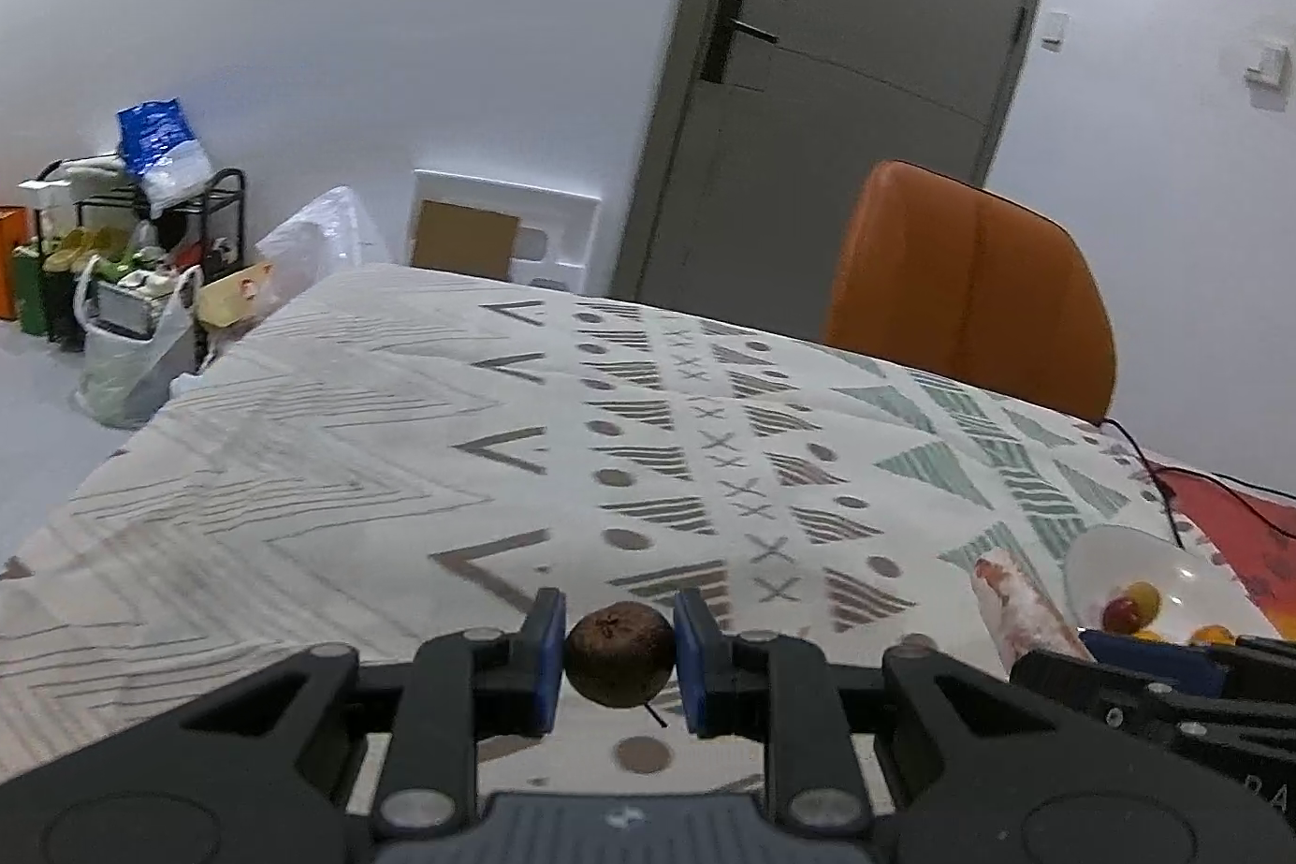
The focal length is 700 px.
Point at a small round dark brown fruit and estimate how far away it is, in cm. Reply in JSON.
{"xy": [621, 649], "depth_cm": 12.4}
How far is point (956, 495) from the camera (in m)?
0.377
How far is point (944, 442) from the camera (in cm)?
43.1
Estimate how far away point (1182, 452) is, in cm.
90.3
